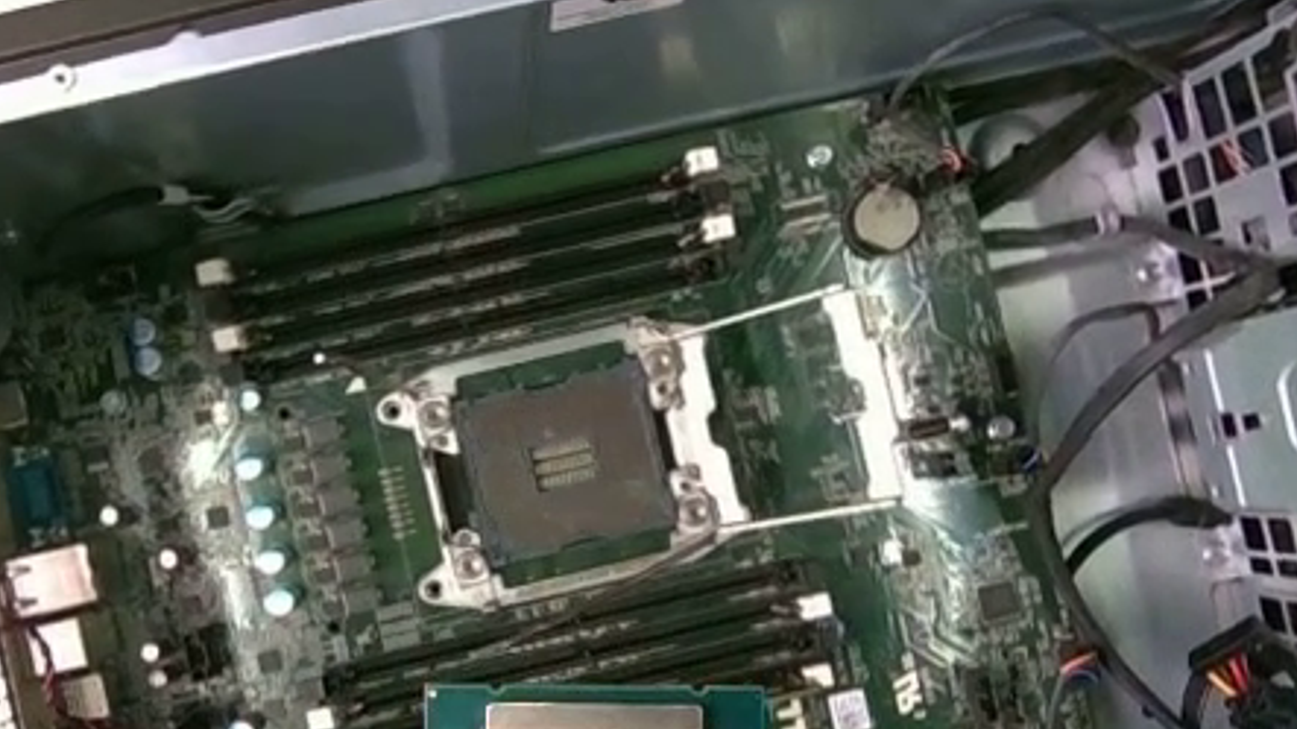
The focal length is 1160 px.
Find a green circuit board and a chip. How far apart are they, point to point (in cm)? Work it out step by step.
Green circuit board: at (203, 408), depth ≈ 35.2 cm
Chip: at (563, 458), depth ≈ 35.2 cm
Offset in the image plane ≈ 11.0 cm
Depth offset = 35.2 - 35.2 = 0.0 cm
Total distance = √(offset in the image plane² + depth offset²) = √(11.0² + 0.0²) = 11.0 cm
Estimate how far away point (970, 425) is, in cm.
35.0
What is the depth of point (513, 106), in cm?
29.9
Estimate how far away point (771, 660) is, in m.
0.349
